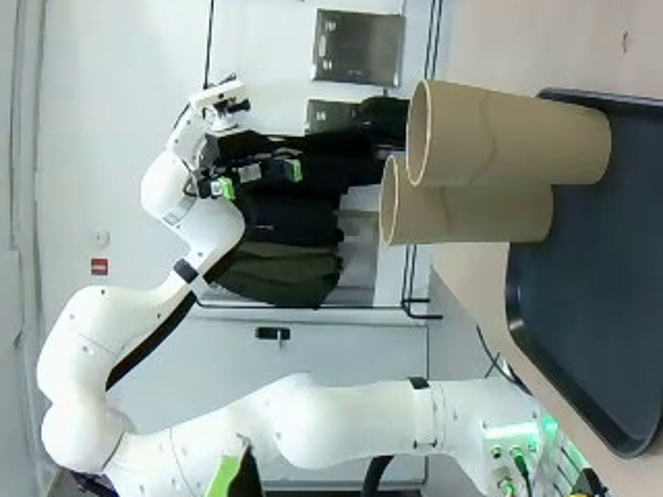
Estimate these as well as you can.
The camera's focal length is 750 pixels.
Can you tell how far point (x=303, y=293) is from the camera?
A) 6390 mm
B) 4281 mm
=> B
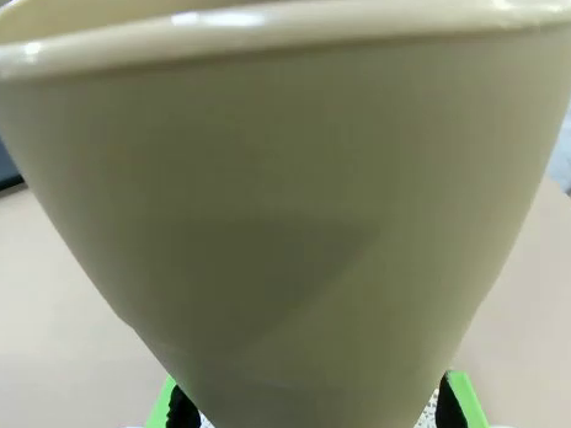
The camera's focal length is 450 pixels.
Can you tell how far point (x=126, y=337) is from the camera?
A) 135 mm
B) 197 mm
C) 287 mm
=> B
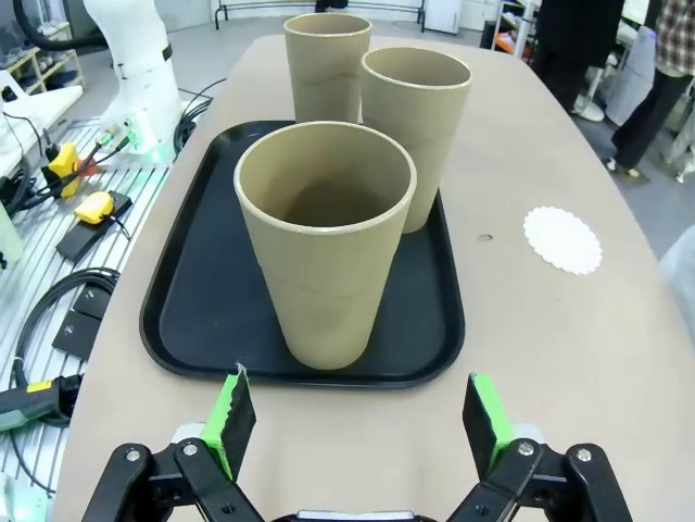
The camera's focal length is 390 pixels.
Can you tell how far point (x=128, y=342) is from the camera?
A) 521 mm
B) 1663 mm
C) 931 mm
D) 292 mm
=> D
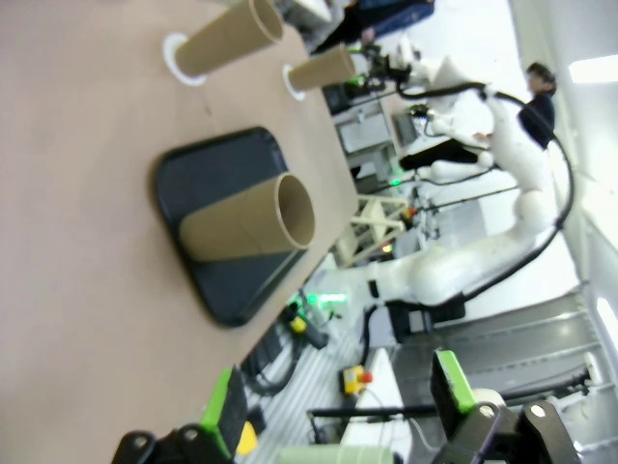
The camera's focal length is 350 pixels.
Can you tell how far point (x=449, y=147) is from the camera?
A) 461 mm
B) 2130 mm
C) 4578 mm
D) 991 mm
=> B
